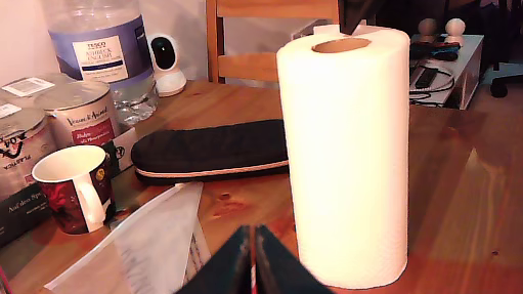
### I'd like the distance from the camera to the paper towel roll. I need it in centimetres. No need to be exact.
33 centimeters.

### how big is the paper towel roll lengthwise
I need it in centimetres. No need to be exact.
Somewhere around 22 centimeters.

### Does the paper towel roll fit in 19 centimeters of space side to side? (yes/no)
Yes.

